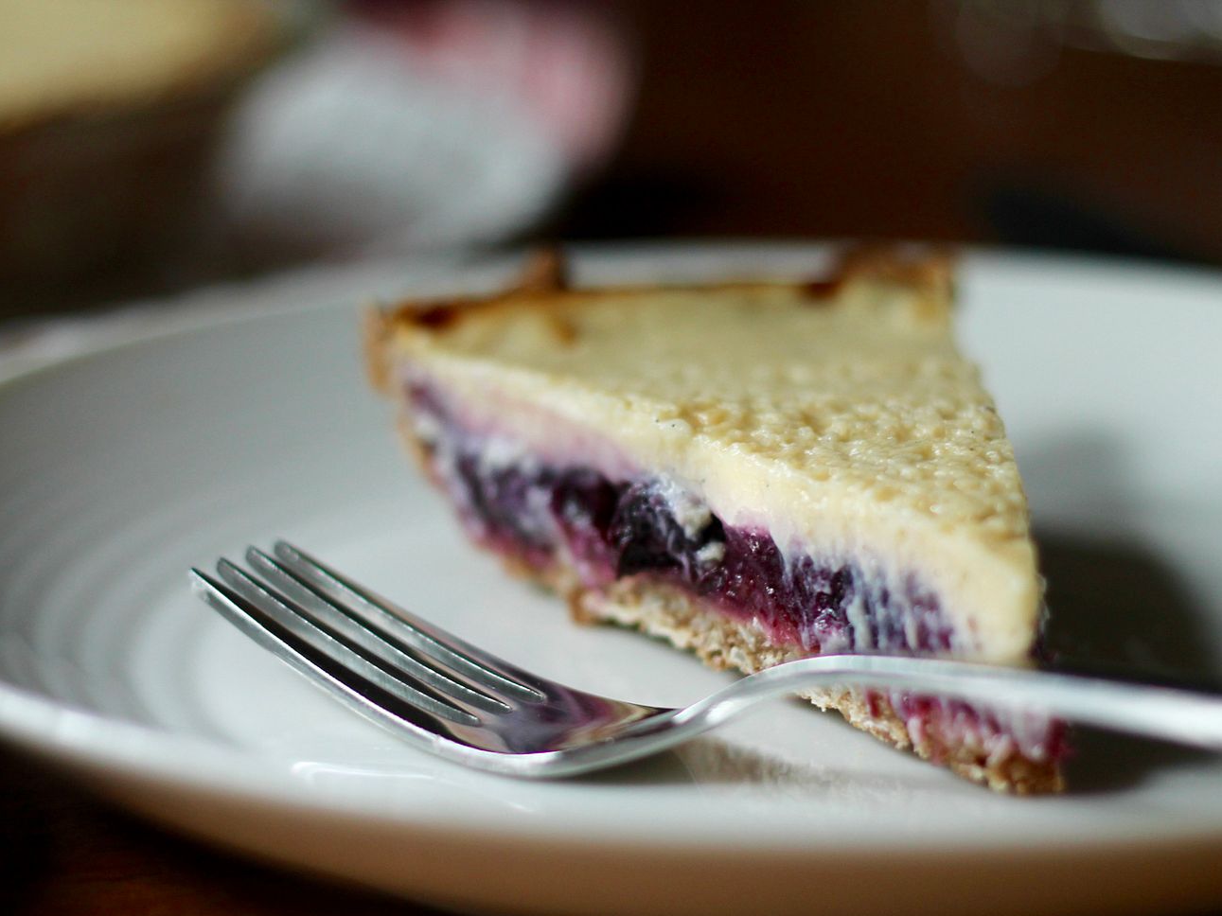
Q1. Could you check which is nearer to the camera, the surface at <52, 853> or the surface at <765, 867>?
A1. surface at <765, 867>

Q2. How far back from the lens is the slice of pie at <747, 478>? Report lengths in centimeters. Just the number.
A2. 26.9

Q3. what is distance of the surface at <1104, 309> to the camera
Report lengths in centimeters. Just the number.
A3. 36.2

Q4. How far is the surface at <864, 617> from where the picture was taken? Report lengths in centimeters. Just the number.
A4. 26.0

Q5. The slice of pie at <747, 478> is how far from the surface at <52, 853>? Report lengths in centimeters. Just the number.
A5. 9.3

